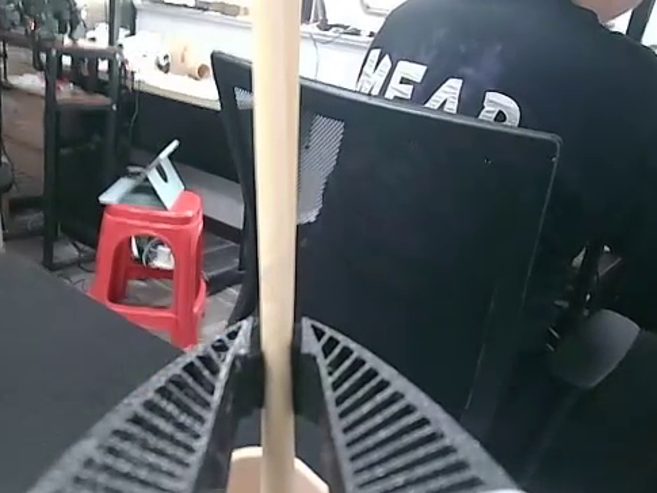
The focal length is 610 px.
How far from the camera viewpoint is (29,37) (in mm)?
1344

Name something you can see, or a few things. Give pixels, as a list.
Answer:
- chopstick (275,113)

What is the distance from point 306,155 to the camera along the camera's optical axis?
0.65 meters

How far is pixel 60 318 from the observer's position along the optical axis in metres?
0.47

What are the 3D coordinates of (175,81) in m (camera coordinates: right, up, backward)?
(-0.393, 0.422, -1.558)

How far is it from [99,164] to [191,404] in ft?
5.08

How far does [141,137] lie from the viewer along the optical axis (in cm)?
160.4

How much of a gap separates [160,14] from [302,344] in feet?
5.96

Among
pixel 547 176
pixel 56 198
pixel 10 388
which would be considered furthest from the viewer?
pixel 56 198

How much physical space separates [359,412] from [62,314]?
0.43 meters

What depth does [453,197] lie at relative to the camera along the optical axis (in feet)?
1.89

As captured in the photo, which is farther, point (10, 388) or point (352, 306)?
point (352, 306)

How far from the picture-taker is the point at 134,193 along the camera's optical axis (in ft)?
4.37

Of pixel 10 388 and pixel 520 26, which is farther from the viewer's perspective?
pixel 520 26

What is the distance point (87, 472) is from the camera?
0.279 feet

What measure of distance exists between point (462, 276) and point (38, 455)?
1.344 feet

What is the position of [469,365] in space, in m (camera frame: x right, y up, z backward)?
(0.148, -0.125, -0.656)

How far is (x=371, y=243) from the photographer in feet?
2.12
